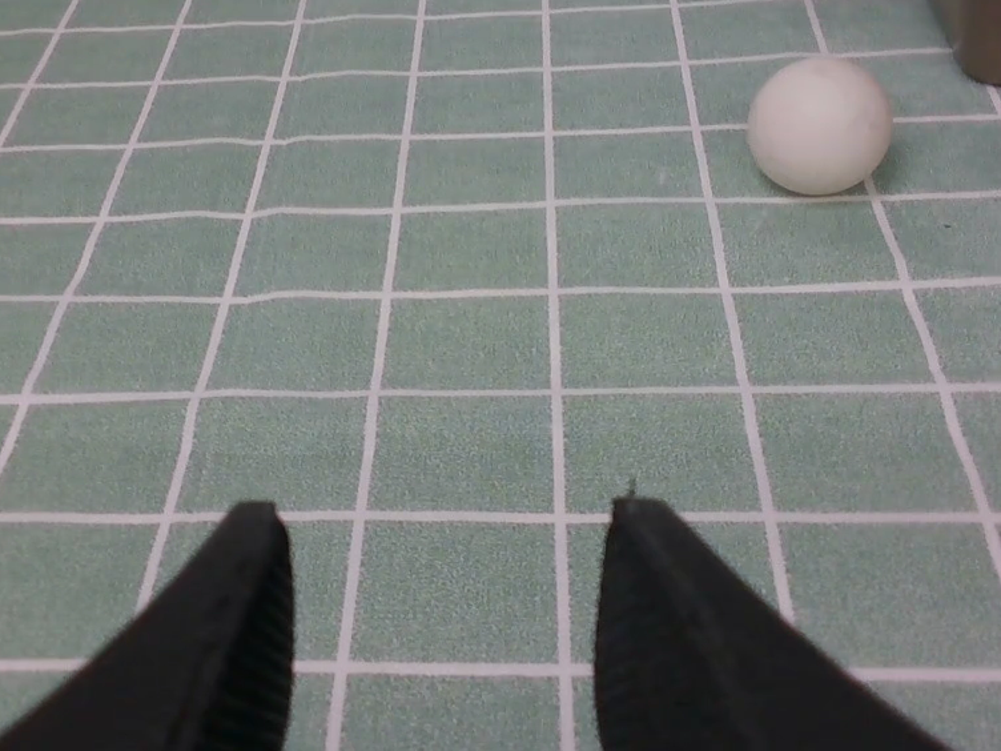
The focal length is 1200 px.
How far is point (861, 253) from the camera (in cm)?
34.6
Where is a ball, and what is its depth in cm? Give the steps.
Position in the image: (819, 123)
Edge pixels: (819, 56), (819, 195)
Size in the image = 195 − 56 = 139 px
True size ≈ 4.1 cm
Depth = focal length × true size ÷ size in the image = 1200 × 4.1 ÷ 139 = 35.4 cm
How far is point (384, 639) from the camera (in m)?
0.267
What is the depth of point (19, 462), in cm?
31.4
